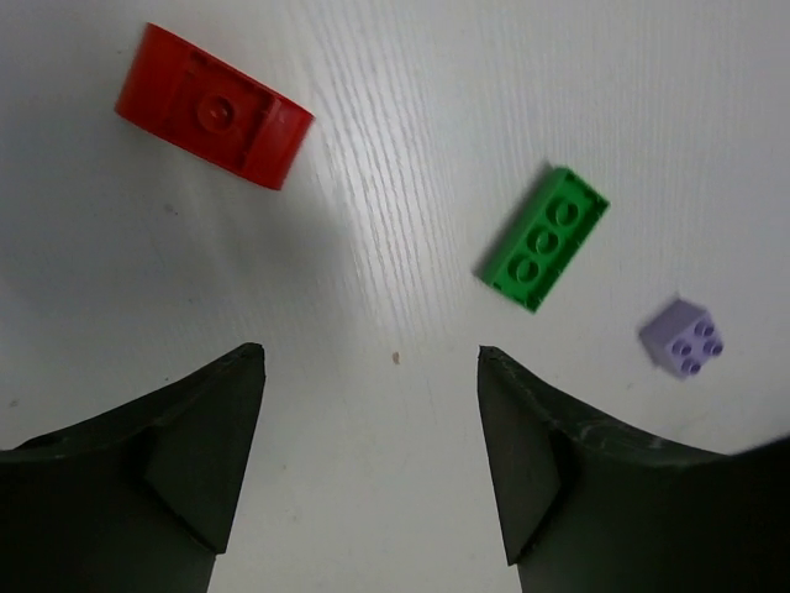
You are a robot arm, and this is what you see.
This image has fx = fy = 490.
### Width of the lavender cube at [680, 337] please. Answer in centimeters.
about 4.1 cm

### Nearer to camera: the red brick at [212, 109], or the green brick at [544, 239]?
the red brick

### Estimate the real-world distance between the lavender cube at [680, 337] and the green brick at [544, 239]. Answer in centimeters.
about 10.3 cm

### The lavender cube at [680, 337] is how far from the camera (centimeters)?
about 26.3 cm

